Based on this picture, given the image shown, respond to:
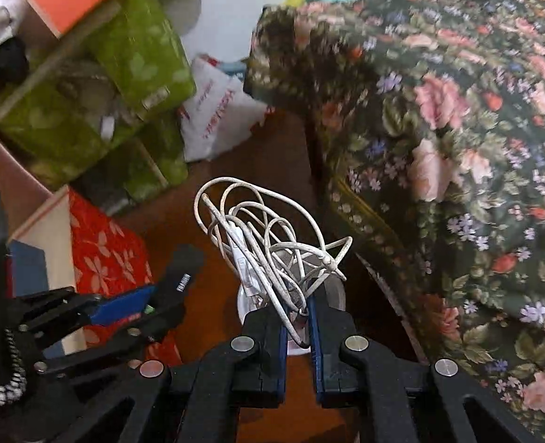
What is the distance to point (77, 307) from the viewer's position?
153mm

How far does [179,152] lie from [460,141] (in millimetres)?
751

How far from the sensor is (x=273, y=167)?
0.81 metres

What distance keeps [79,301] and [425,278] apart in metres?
0.29

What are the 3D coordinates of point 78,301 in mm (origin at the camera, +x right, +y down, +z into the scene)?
(-135, 55, 161)

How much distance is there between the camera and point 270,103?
46.9cm

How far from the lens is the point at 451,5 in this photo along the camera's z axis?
29.4 centimetres

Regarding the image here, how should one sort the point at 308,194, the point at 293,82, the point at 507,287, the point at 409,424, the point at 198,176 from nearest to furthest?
1. the point at 409,424
2. the point at 507,287
3. the point at 293,82
4. the point at 308,194
5. the point at 198,176

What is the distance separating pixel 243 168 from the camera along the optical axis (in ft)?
2.72

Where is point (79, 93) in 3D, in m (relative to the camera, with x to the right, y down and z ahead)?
(-0.370, -0.238, 0.417)

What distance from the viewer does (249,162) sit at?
83.4 cm

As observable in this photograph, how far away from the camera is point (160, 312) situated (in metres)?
0.17

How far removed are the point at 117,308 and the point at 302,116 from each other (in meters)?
0.40

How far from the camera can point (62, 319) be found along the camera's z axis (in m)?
0.14

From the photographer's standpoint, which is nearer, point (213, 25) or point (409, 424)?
point (409, 424)

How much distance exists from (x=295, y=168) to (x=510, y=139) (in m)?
0.62

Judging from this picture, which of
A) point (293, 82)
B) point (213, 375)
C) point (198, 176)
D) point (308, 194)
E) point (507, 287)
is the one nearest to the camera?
point (213, 375)

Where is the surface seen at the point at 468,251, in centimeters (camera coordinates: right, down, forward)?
(16.6, 2.6, 20.4)

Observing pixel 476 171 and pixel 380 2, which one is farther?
pixel 380 2

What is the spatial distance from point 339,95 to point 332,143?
0.06 metres

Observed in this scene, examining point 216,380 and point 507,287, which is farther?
point 507,287

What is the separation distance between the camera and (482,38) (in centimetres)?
26.3

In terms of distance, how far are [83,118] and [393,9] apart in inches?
22.62
